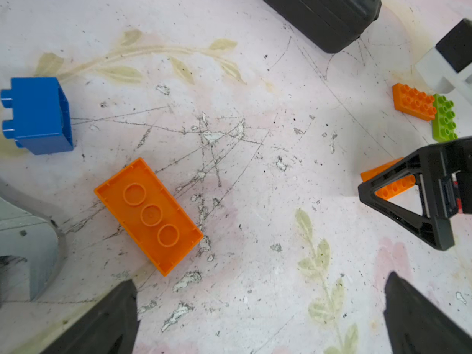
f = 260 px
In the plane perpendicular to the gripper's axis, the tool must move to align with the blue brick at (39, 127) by 11.4 cm left and 3.8 cm up.
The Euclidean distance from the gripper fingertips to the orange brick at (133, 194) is 10.4 cm.
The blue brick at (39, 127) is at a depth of 13.1 cm.
